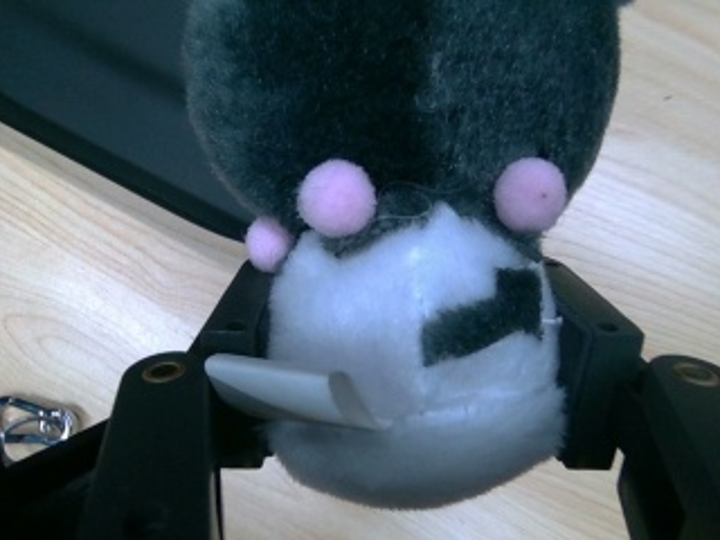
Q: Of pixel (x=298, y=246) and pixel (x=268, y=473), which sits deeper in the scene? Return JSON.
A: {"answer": "pixel (x=268, y=473)"}
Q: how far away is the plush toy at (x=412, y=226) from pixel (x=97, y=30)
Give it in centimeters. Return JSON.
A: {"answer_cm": 25.3}
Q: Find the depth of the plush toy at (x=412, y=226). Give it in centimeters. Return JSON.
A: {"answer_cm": 7.3}
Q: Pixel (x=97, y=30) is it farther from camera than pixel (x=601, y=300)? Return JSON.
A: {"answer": true}
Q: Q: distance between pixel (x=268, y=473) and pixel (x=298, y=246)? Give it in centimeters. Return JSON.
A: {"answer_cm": 18.6}
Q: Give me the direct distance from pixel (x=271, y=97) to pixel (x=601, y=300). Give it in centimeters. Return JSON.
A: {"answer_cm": 6.5}
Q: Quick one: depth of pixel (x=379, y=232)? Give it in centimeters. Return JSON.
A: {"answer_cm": 7.4}
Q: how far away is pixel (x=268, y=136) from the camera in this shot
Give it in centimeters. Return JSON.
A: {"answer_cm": 7.5}
